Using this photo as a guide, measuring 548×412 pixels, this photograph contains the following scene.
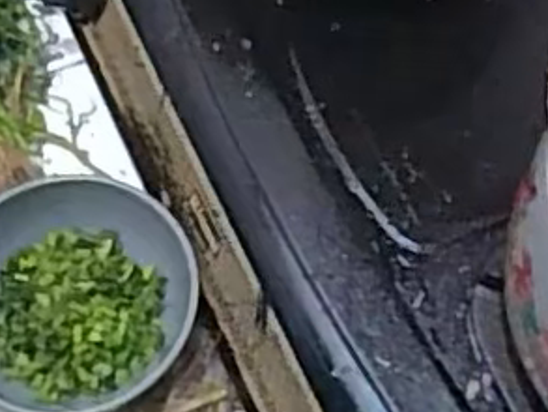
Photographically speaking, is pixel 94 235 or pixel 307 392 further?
pixel 94 235

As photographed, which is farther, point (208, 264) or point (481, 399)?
point (208, 264)

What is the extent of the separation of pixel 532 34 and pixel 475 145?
0.087m

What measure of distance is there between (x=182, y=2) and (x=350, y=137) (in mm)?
155

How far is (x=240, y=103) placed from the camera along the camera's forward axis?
0.698 metres

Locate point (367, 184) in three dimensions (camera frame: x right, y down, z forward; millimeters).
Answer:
(57, -13, 673)

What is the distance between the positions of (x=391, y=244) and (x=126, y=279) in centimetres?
18.4

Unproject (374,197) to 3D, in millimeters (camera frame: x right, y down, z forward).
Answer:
(61, -5, 669)

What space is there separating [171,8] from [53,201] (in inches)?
5.95

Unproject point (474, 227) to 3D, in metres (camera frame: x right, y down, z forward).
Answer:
(0.118, 0.012, 0.656)

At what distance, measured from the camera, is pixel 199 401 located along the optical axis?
713 millimetres

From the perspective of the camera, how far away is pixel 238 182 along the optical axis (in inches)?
26.75

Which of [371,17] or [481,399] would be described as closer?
[481,399]

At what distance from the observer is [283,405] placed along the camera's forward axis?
66.1 centimetres

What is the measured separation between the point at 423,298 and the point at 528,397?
0.258 ft

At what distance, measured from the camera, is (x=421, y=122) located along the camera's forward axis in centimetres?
69.1

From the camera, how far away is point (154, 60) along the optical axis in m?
0.727

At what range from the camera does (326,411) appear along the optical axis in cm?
63.4

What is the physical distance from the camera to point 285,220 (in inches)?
25.95

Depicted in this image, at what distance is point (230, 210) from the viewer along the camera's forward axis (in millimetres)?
680
